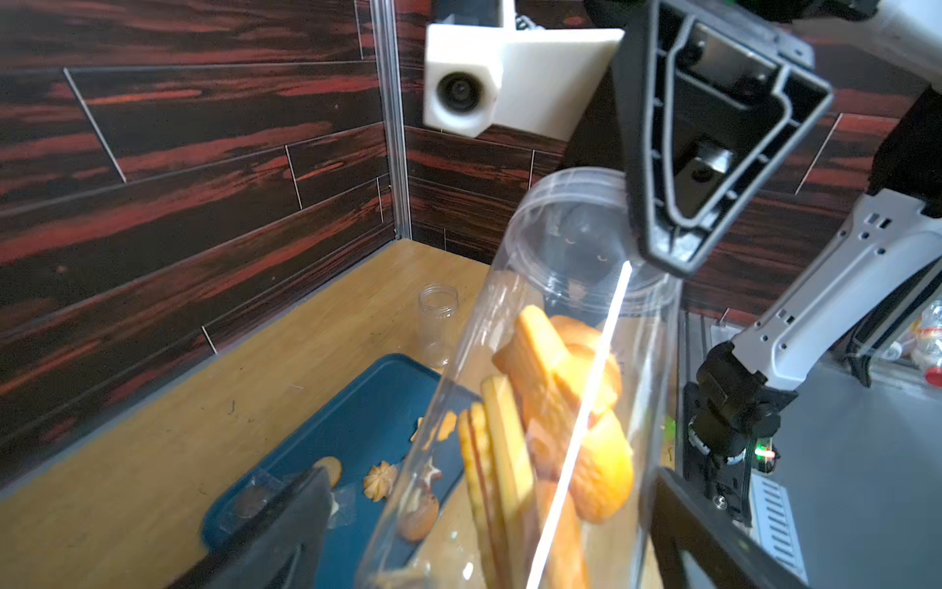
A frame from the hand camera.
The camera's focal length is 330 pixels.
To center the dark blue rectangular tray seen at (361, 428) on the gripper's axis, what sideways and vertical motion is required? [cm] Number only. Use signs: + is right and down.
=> [-16.9, 27.1]
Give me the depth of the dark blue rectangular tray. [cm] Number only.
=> 45.9
